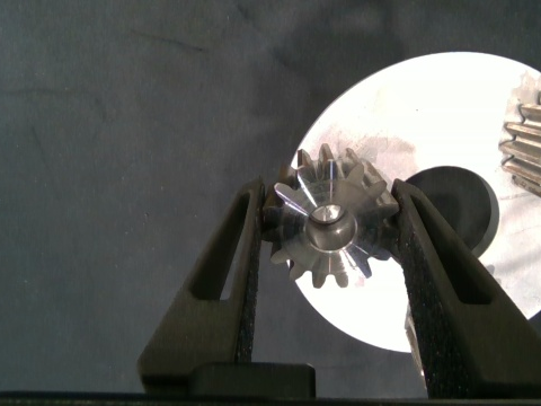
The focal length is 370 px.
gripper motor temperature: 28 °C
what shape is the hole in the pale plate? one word round
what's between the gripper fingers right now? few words a metal gear
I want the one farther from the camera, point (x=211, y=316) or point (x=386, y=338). point (x=386, y=338)
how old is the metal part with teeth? can't tell from the photo
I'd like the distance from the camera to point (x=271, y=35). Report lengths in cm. approx. 14.2 centimeters
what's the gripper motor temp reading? The gripper motor temperature reads 28 °C.
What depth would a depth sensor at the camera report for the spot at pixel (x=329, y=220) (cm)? approx. 10.7 centimeters
